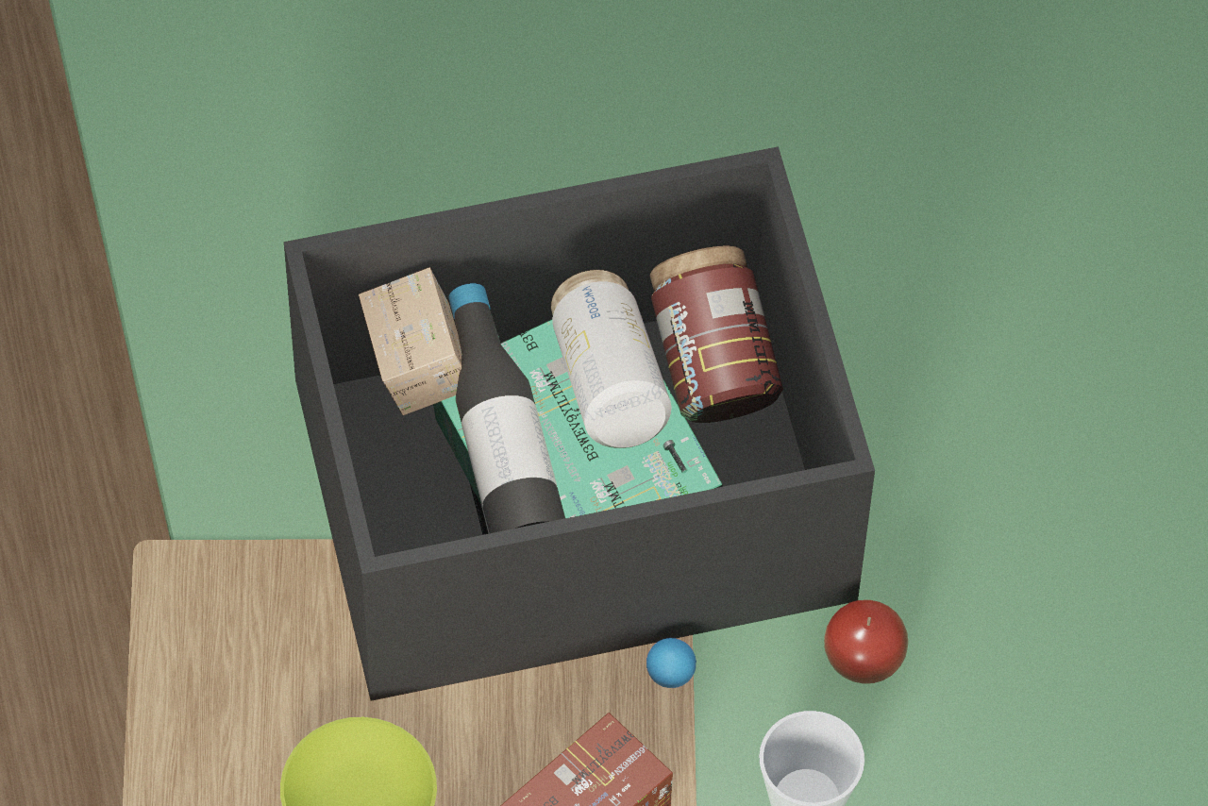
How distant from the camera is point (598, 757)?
3.72m

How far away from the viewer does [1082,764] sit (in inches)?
149.59

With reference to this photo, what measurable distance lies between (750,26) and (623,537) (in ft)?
2.10

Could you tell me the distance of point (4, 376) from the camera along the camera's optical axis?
4.70m

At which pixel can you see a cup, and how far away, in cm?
(811, 761), 378.1 cm

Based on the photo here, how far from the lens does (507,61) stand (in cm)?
411.7

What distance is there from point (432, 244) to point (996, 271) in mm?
513

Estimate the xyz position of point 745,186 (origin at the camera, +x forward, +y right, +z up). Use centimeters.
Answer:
(383.4, 11.2, 17.3)

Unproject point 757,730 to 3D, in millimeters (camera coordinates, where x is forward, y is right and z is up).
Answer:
(3811, 121, -259)

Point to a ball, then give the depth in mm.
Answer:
(671,663), 3795 mm

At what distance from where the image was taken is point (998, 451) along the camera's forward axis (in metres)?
3.94

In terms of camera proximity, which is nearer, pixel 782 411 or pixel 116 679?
pixel 782 411

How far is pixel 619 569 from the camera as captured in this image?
371.9cm

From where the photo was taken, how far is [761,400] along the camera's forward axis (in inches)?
149.04

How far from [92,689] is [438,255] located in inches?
35.06

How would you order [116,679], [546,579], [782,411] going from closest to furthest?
[546,579] → [782,411] → [116,679]

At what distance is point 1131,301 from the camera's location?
400.9 centimetres

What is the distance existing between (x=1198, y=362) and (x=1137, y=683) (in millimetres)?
303

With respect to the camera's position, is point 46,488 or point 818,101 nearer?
point 818,101
